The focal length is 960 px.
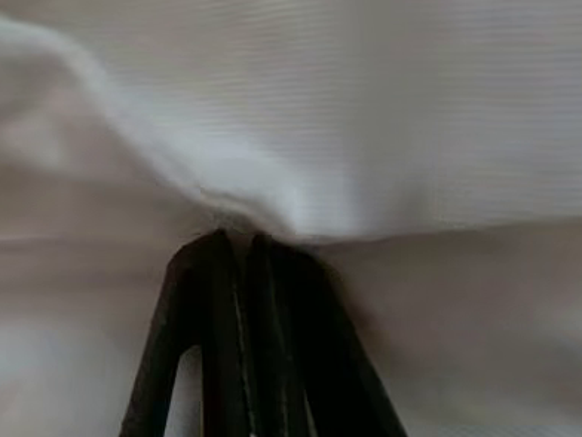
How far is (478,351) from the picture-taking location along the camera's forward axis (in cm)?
11.7

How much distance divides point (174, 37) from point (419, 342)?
4.7 cm

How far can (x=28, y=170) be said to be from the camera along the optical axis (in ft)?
0.372

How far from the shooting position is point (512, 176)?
9.9 centimetres

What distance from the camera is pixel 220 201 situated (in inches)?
4.14

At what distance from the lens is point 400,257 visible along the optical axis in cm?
11.3

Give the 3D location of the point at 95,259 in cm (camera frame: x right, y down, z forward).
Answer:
(-2.6, 0.5, 12.5)

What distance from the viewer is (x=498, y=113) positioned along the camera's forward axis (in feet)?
0.321

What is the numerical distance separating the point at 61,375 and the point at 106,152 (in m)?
0.036

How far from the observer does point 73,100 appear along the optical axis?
0.105m

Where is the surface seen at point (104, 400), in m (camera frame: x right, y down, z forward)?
(-0.025, 0.025, 0.126)

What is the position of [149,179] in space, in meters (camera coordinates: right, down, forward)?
(-0.016, -0.004, 0.108)

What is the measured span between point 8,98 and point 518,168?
5.6 centimetres

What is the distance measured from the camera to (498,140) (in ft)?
0.322

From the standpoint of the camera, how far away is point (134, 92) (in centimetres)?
10.7
